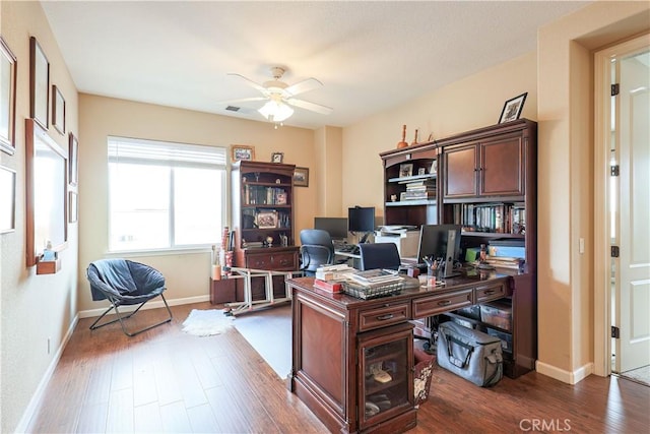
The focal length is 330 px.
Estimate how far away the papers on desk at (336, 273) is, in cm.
215.4
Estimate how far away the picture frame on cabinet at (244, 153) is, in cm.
510.9
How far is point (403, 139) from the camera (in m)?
4.047
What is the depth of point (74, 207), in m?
3.559
